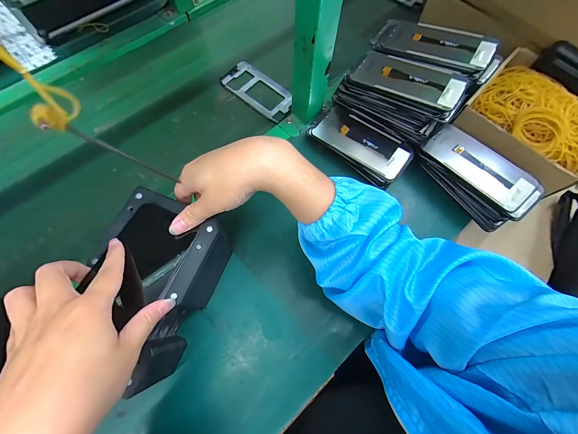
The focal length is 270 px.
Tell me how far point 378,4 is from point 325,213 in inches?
25.82

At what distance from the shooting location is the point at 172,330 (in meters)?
0.33

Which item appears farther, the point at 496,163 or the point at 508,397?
the point at 496,163

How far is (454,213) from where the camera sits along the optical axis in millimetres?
437

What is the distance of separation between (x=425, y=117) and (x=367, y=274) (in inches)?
10.76

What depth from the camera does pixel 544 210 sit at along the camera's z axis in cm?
48.5

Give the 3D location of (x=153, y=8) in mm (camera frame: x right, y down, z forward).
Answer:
(-295, -455, 579)

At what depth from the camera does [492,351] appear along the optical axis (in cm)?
21.3

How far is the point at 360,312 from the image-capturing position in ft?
1.10

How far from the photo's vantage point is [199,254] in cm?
28.8

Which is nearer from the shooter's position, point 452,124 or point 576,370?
point 576,370

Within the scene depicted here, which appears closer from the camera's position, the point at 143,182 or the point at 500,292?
the point at 500,292

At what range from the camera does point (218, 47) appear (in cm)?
58.8

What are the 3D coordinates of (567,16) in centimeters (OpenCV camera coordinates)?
(41.3, -29.8, 39.4)

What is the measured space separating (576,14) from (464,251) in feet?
1.40

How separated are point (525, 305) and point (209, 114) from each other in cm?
52.0

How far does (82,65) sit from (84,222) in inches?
13.21

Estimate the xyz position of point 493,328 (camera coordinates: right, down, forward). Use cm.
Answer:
(15.9, 8.7, 20.6)

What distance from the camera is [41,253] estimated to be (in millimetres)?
399

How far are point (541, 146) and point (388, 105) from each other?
0.742 feet

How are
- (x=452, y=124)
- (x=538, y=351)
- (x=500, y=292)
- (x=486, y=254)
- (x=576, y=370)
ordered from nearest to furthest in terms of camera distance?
1. (x=576, y=370)
2. (x=538, y=351)
3. (x=500, y=292)
4. (x=486, y=254)
5. (x=452, y=124)

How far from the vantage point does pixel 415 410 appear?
9.23 inches

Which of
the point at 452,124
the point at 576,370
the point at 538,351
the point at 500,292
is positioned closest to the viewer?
the point at 576,370
